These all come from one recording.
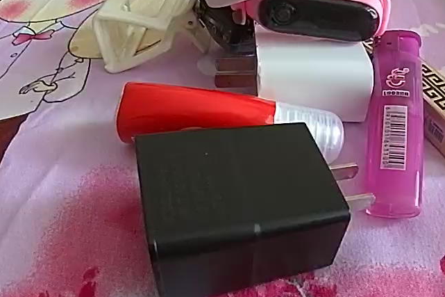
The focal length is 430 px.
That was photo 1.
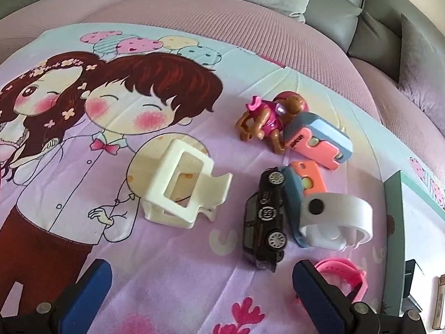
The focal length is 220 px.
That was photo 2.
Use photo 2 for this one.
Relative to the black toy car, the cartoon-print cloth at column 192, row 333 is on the left in the image.
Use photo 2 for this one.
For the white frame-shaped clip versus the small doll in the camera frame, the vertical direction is down.
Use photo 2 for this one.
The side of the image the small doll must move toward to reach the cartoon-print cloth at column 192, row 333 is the left.
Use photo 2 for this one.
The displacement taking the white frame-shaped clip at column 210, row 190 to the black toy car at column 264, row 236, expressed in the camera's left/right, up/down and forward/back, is 3.2cm right, 2.9cm down and 1.2cm back.
